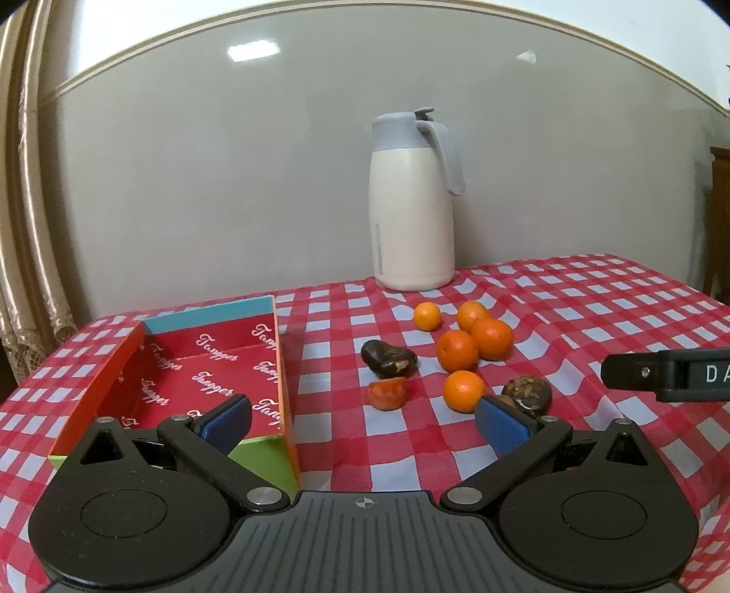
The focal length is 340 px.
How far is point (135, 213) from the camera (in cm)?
53.2
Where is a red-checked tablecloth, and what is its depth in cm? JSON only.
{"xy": [593, 310], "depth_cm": 38.0}
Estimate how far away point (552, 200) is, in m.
0.603
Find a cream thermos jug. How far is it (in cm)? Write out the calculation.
Position in the image: (413, 205)
Opposite edges: (368, 199), (454, 199)
Size in the image = 454 - 368 = 86 px
Actual size ≈ 12.6 cm
Distance from the camera = focal length * actual size / size in the image = 340 * 12.6 / 86 = 49.8 cm
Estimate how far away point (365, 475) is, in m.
0.203
